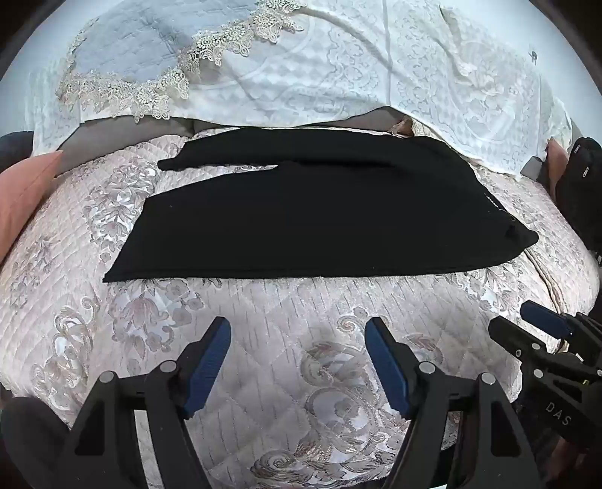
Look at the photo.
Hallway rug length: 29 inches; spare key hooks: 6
The surface at (x=430, y=270) is how far from the camera? (Unit: millimeters)
201 millimetres

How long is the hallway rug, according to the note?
29 inches

Find the distance between the surface at (x=364, y=359) and the camera. (Unit: millimeters)
153 millimetres

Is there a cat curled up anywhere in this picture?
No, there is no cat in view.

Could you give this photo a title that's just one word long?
Laundry

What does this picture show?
A dark piece of clothing lies spread out on a quilted, floral-patterned cover, with white lacy cloths behind it and black gripper jaws with blue pads in the foreground.

